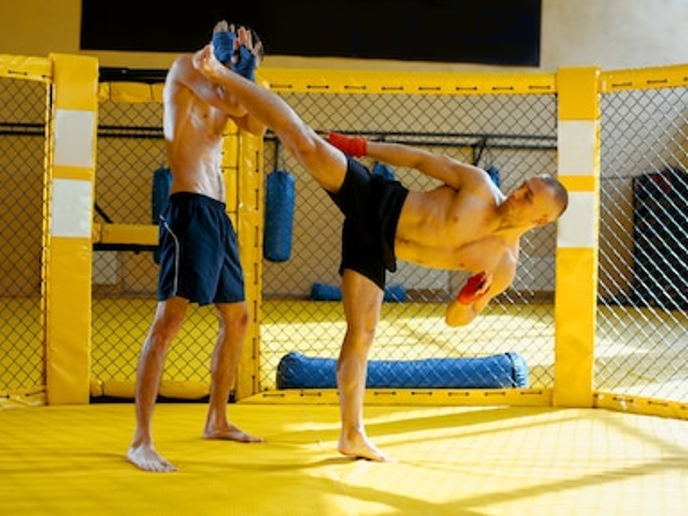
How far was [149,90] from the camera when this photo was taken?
4219 mm

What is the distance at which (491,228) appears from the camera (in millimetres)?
3197

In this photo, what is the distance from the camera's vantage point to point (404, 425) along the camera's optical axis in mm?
3789

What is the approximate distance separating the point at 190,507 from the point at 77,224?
2.05 meters

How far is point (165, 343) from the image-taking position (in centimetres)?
305

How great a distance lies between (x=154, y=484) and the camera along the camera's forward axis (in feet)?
8.89

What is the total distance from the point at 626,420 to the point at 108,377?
3249 mm

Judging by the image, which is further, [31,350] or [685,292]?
[685,292]

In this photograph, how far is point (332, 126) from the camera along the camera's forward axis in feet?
37.2

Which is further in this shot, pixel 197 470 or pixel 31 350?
pixel 31 350

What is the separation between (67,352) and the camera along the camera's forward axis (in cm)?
411

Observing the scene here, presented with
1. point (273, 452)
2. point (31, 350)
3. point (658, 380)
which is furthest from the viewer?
point (31, 350)

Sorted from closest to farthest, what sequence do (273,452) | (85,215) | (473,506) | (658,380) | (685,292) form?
(473,506)
(273,452)
(85,215)
(658,380)
(685,292)

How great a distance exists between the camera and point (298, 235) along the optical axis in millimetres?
11480

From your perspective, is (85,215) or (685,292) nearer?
(85,215)

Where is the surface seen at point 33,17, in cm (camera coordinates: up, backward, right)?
(342, -1144, -441)

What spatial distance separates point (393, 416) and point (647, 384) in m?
2.01

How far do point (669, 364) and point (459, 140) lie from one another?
6126mm

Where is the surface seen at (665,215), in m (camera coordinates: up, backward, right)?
(0.57, -10.86, 4.36)

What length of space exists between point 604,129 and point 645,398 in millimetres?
8247

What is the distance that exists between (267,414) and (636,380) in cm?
260

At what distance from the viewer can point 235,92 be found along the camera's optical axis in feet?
9.73

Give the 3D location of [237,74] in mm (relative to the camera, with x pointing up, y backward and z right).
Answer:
(715, -3133, -415)
